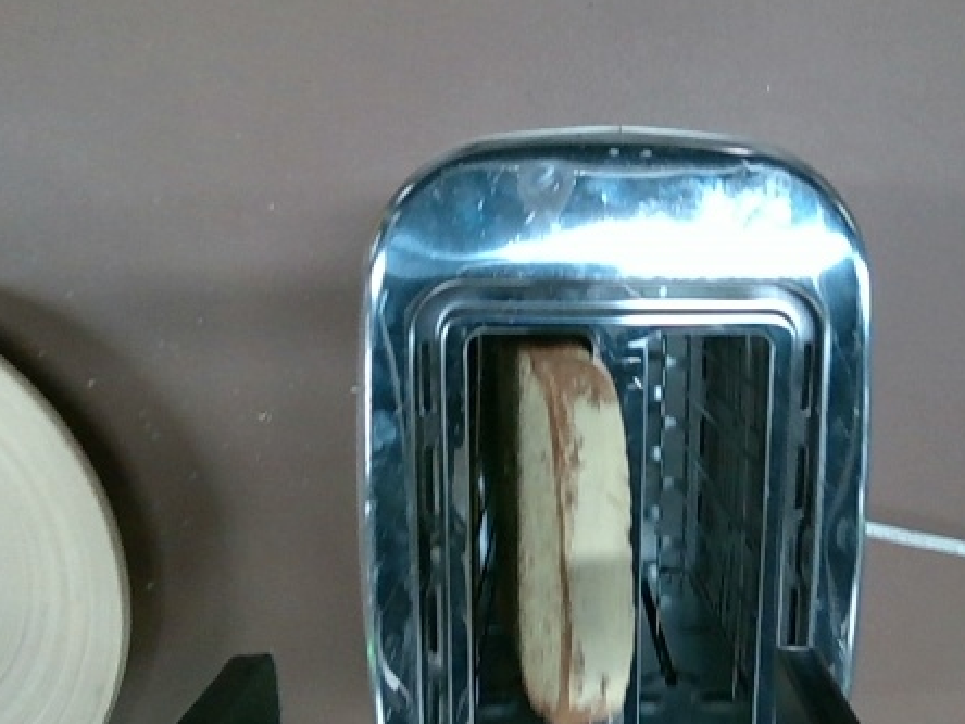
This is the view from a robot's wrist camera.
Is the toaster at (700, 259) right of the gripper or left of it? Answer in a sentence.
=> I'd say right.
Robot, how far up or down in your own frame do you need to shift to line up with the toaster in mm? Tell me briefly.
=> Roughly 79mm up.
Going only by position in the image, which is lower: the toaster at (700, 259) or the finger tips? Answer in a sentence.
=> In the image, the finger tips appear lower than the toaster at (700, 259).
